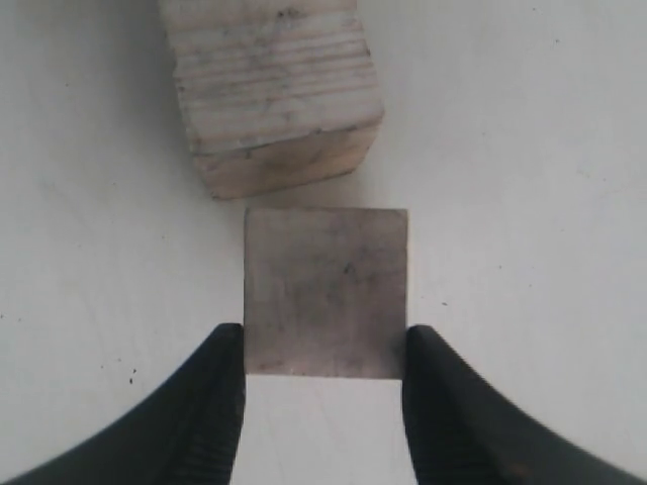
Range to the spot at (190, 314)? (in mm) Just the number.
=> 163
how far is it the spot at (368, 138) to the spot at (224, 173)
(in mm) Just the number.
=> 40
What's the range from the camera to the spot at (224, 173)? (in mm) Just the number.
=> 135
